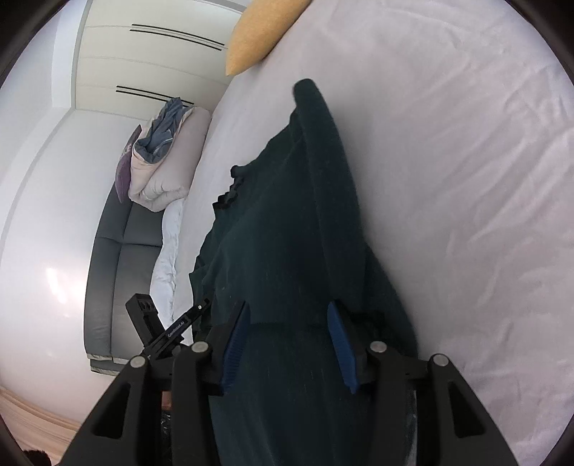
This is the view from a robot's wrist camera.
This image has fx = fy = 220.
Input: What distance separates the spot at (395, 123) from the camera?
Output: Roughly 0.110 metres from the viewpoint.
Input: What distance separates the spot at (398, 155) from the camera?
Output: Roughly 0.107 metres from the viewpoint.
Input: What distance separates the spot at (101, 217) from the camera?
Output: Roughly 1.262 metres from the viewpoint.
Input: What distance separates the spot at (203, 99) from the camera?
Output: Roughly 1.799 metres from the viewpoint.
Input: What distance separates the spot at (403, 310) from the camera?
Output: Roughly 0.091 metres from the viewpoint.
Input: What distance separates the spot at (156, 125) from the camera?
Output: Roughly 1.007 metres from the viewpoint.
